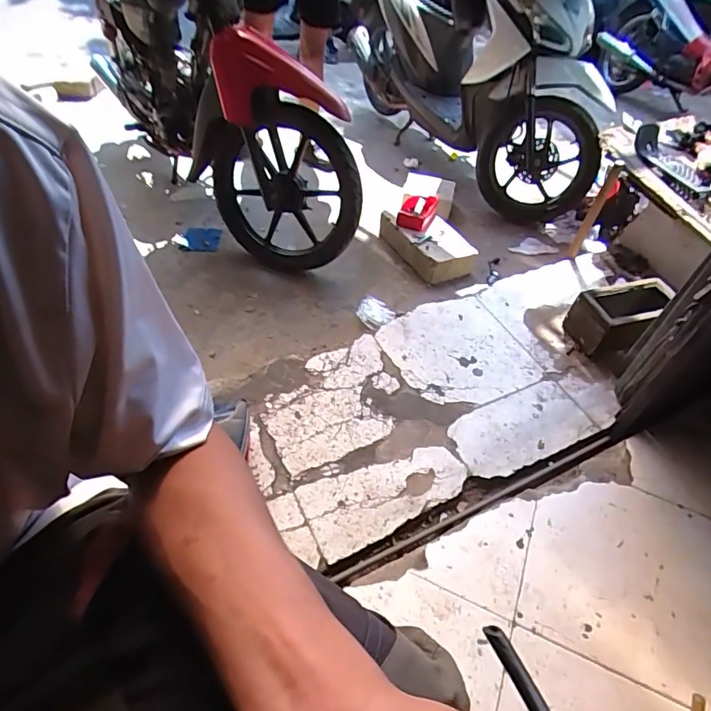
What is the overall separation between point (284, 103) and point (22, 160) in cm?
136.6

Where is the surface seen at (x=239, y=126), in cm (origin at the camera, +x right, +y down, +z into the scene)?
(-35.0, -69.1, 147.1)

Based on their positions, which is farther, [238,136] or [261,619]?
[238,136]

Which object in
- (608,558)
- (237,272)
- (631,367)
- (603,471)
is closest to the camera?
(608,558)

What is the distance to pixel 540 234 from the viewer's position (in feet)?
6.37

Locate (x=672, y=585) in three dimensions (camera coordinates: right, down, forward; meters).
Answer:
(0.617, 0.447, 0.949)

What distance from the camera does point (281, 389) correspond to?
1.24m

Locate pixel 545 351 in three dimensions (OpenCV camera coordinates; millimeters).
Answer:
(552, -10, 1419)

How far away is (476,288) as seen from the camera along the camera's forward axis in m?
1.67

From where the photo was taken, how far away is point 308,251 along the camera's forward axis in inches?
65.14

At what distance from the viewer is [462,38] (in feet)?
6.51

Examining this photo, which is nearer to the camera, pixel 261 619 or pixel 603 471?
pixel 261 619

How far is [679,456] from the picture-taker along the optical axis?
1.14 meters

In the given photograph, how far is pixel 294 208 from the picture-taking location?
5.325 ft

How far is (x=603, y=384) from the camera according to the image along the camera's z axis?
4.443 ft

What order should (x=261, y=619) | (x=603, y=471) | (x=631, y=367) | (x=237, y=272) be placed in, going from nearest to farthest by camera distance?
(x=261, y=619) < (x=603, y=471) < (x=631, y=367) < (x=237, y=272)

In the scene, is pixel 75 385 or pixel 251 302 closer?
pixel 75 385

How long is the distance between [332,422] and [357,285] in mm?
696

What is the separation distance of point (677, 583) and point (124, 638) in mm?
1051

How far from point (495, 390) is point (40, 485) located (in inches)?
44.92

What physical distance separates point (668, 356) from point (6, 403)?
1.25 meters

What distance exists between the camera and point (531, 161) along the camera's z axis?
185.0 cm

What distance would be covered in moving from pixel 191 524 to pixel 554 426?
3.756 feet
